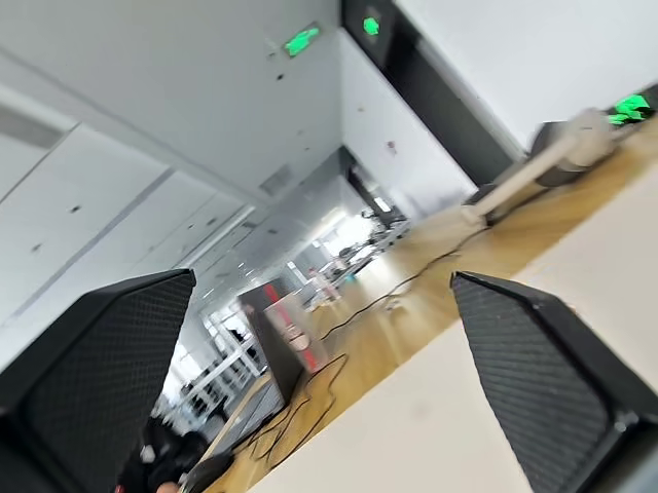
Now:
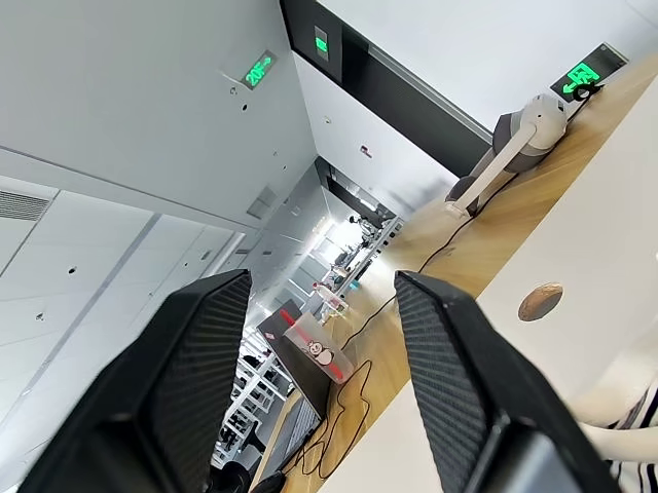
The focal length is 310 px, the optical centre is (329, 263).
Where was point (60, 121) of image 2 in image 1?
[88, 54]
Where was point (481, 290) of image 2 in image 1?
hidden
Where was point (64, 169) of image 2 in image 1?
[84, 104]
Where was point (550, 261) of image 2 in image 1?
[567, 281]
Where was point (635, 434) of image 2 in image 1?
out of view
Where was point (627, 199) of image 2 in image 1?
out of view
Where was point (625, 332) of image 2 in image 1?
out of view
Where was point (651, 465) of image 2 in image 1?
out of view
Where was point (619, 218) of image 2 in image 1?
out of view
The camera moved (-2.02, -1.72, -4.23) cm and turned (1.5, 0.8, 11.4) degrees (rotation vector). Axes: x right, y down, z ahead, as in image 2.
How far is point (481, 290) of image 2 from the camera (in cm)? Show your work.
In image 1: hidden, so can't triangulate
Estimated depth ≈ 43.4 cm
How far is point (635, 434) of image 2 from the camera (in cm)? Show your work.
In image 1: out of view, so can't triangulate
Estimated depth ≈ 15.3 cm
